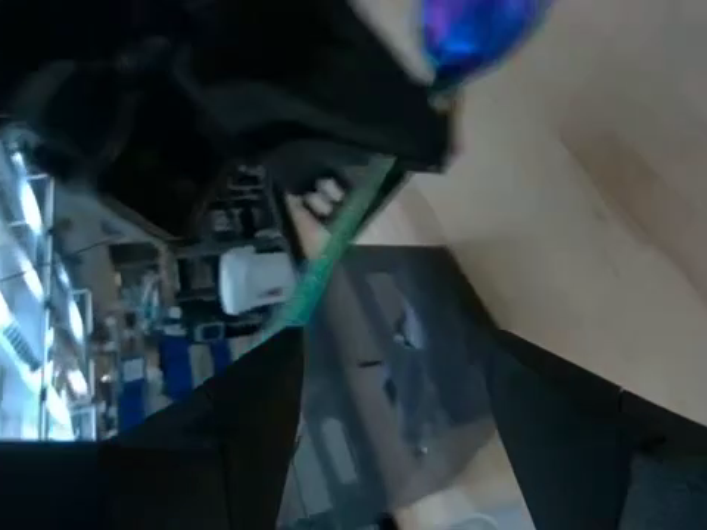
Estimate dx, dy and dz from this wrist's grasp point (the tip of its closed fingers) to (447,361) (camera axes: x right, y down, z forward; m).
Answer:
(0.040, 0.033, 0.153)

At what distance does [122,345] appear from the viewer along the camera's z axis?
3909 mm

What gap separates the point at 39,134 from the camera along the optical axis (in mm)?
163

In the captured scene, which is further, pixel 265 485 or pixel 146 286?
pixel 146 286

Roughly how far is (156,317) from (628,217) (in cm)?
423.9

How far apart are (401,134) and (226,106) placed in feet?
0.193

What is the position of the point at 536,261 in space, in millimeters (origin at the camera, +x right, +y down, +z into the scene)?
(98, -2, 253)

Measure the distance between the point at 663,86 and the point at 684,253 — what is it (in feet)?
0.212

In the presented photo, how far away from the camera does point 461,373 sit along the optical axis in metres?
0.262

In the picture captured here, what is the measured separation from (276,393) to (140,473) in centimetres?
4.0

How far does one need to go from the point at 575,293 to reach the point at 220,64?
18.8cm

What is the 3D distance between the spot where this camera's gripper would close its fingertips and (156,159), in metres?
0.124

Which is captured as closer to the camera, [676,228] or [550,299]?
[676,228]

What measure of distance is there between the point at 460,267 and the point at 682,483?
271 mm

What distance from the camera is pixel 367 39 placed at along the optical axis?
14.1cm

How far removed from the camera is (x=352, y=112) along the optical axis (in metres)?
0.136

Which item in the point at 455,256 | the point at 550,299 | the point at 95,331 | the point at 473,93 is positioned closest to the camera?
the point at 550,299

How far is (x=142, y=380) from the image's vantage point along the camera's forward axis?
3.900m

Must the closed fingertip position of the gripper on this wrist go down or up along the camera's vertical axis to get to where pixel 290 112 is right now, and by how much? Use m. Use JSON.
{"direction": "up", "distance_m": 0.067}

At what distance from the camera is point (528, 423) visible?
0.084 metres

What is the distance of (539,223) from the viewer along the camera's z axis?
0.811ft

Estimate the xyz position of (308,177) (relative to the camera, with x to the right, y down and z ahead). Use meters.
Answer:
(-0.018, -0.035, 0.189)

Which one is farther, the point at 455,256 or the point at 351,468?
the point at 351,468

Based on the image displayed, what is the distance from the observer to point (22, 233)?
3846 millimetres

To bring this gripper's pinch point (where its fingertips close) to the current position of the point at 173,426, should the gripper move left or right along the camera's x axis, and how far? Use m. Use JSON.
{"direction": "left", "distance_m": 0.035}

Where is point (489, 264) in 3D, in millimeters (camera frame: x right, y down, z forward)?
(83, 0, 290)

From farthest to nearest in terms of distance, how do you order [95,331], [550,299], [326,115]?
1. [95,331]
2. [550,299]
3. [326,115]
